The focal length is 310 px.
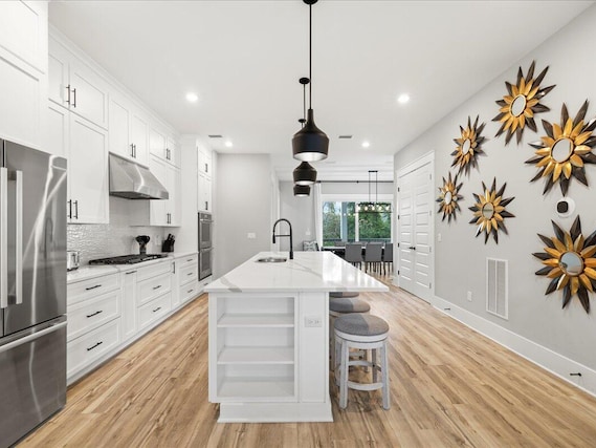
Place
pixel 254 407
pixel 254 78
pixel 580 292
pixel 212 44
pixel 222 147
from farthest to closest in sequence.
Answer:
pixel 222 147, pixel 254 78, pixel 212 44, pixel 580 292, pixel 254 407

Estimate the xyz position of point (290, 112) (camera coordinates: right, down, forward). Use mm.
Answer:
(-100, -1524, 4326)

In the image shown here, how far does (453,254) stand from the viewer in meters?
4.19

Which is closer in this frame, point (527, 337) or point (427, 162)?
point (527, 337)

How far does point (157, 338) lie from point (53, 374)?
1.44 meters

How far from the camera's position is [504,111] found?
3141 millimetres

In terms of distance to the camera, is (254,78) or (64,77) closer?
(64,77)

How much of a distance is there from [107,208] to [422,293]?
15.2ft

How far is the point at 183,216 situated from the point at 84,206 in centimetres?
234

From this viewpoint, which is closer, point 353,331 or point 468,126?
point 353,331

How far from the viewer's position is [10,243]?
5.58 feet

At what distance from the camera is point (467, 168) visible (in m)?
3.82

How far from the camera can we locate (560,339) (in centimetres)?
249

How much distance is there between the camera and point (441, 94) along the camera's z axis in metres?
3.73

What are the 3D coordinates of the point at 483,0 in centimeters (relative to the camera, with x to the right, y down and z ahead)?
(129, -155, 218)

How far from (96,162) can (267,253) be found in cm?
217

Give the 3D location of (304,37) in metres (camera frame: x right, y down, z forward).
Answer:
(0.05, -1.55, 2.62)

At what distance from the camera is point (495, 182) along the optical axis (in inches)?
129

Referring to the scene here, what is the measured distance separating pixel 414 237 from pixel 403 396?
366cm

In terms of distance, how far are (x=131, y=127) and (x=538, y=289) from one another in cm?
452

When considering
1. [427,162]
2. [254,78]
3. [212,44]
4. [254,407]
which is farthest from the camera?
[427,162]

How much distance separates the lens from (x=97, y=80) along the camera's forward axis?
3.09 metres

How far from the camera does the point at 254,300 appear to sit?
2122mm
